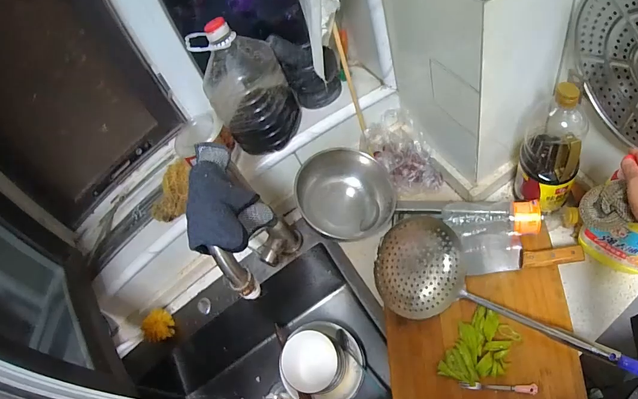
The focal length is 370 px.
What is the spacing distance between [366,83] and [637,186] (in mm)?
563

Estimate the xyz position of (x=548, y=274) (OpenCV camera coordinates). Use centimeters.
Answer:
(38.4, 12.7, 52.4)

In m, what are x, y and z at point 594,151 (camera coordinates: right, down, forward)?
(0.478, -0.100, 0.514)

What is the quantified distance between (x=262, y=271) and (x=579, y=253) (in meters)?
0.62

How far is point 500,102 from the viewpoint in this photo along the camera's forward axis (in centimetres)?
50.6

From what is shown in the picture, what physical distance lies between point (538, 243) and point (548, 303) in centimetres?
11.4

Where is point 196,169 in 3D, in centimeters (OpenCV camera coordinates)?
(-15.3, -3.8, 43.3)

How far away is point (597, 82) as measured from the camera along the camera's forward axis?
0.42 meters

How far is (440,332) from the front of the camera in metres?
0.54

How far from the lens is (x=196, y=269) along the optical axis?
760mm

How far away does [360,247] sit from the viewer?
27.91 inches

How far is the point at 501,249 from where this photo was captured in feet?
1.94

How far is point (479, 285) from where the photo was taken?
55.7 cm

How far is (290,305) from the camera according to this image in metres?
0.87

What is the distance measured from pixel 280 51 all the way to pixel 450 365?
24.08 inches

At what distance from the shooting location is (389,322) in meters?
0.59

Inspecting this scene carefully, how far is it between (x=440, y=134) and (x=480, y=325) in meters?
0.35

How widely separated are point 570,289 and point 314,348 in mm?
497
